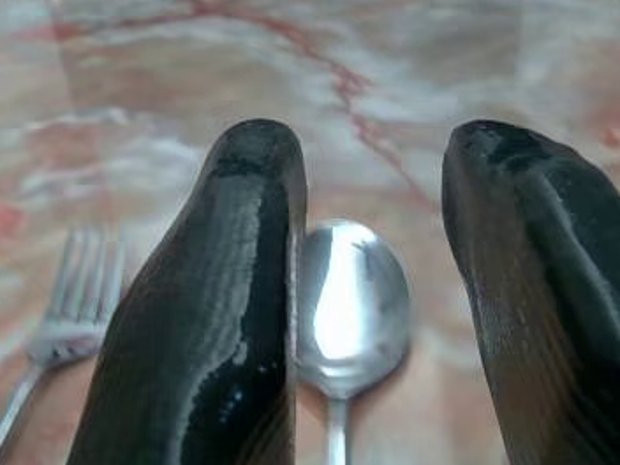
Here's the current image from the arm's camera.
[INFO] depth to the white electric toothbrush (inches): no white electric toothbrush in view
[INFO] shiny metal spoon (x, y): (346, 321)
